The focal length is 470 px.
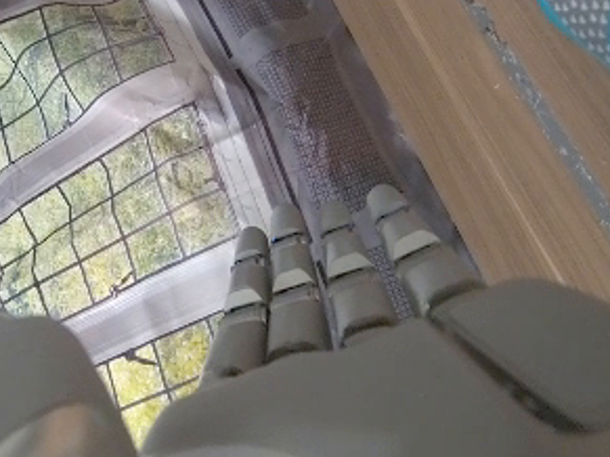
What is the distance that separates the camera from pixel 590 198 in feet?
0.984

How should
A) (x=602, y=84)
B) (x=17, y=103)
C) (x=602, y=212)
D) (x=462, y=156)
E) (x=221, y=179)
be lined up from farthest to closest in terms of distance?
(x=17, y=103)
(x=221, y=179)
(x=462, y=156)
(x=602, y=212)
(x=602, y=84)

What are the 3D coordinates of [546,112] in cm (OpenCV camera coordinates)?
(13.4, -6.1, 30.3)

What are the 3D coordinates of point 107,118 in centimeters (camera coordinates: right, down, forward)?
(-24.6, -12.6, 54.9)

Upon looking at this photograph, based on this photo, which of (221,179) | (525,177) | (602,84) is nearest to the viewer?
(602,84)

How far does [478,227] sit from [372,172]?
0.125m

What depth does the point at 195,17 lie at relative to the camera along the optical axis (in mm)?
602

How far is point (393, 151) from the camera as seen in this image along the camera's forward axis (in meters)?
0.571

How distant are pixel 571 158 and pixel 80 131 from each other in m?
0.514

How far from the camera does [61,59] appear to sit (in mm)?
556

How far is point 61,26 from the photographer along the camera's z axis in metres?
0.572

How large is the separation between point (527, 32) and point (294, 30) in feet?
1.171

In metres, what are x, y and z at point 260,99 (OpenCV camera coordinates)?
(-0.056, -0.139, 0.553)

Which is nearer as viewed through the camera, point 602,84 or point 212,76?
point 602,84

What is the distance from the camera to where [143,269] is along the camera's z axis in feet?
1.713

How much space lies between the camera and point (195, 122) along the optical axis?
0.541 metres

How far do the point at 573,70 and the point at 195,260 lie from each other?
1.223 feet

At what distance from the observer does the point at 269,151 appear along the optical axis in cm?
53.6

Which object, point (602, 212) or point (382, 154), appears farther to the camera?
point (382, 154)

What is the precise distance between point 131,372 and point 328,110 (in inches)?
14.27

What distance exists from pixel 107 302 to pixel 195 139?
0.689 feet

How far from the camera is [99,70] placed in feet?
1.812

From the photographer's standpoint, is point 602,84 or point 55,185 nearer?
point 602,84
